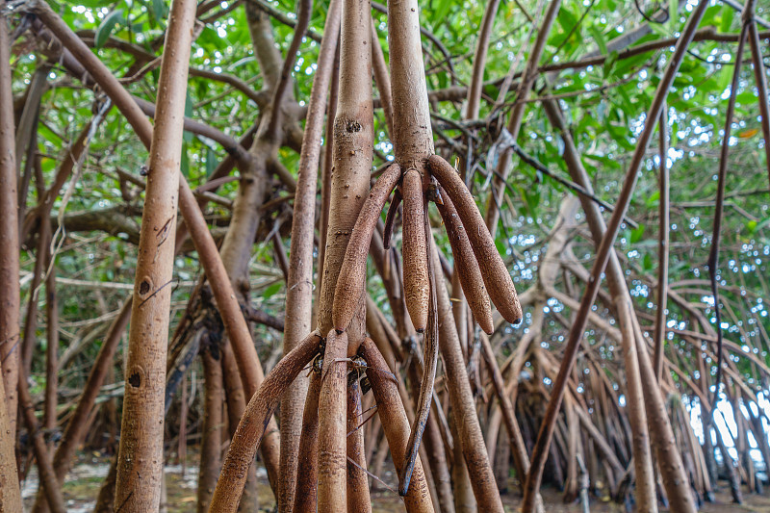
Operator: Is the reddish brown root located at x=479, y=242 nearer the camera than the thin branch located at x=720, y=215 is?
Robot: Yes.
Operator: Report the point-to-point distance between the thin branch located at x=720, y=215 and the slender vertical root located at x=427, y=377. (in cm)
Robot: About 94.7 cm.
Operator: Let me know the depth of the slender vertical root located at x=427, y=377. (in cm)
Robot: About 59.0 cm.
